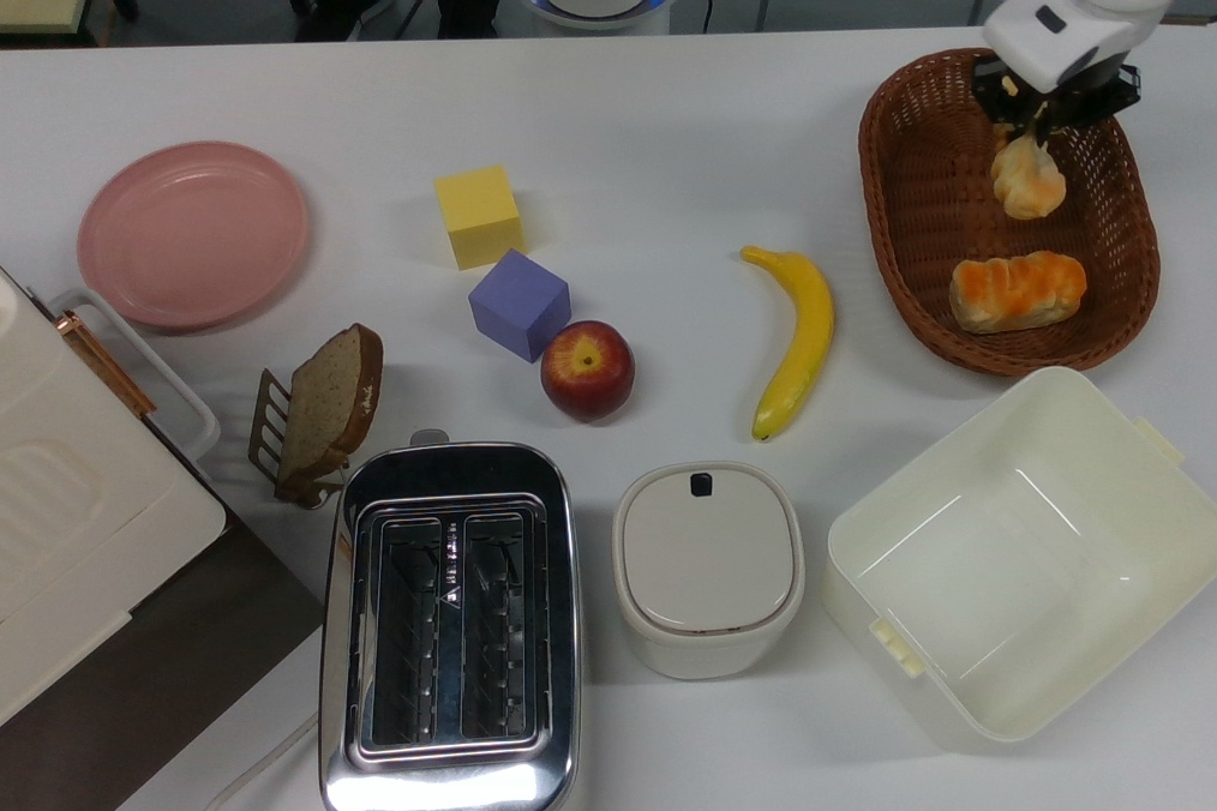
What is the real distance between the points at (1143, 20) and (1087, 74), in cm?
6.8
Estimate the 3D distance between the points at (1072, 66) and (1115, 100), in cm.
14.0
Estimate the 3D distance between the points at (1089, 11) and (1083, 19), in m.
0.006
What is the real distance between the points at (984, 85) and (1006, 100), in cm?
4.8
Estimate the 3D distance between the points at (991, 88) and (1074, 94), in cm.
6.2
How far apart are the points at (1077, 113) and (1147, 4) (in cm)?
18.1
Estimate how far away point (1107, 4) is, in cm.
69.4
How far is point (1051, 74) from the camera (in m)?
0.710
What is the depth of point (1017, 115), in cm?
87.3
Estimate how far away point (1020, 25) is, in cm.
71.5
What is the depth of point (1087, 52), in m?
0.714
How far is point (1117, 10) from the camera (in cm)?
69.5
